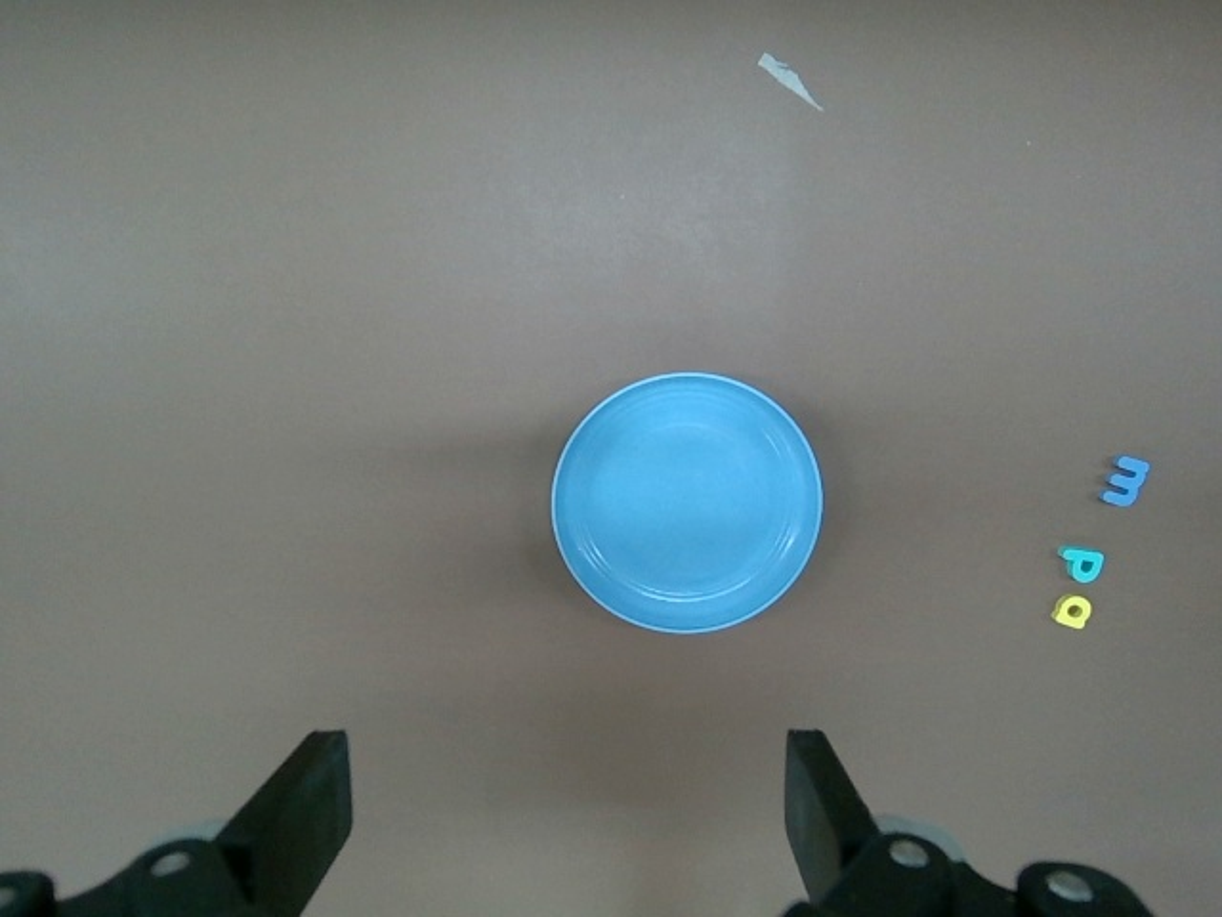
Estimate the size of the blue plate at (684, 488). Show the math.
Real size ≈ 19.6 cm
Edges: (552, 503), (821, 503)
Apparent size = 821 − 552 = 269 px
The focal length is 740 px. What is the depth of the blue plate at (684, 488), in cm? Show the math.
Depth = focal length × real size ÷ apparent size = 740 × 19.6 ÷ 269 = 53.9 cm
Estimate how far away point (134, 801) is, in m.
0.632
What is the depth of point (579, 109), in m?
0.508
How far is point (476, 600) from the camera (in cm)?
58.5
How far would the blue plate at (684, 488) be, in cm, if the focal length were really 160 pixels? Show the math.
Depth = focal length × real size ÷ apparent size = 160 × 19.6 ÷ 269 = 11.7 cm
